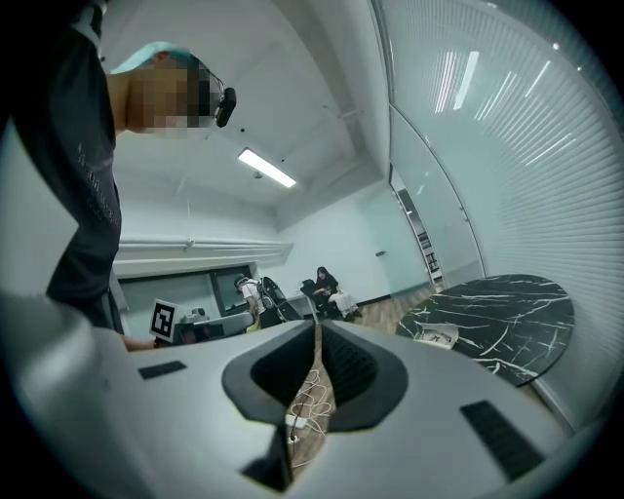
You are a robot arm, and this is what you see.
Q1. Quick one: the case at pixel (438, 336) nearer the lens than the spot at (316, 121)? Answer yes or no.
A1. yes

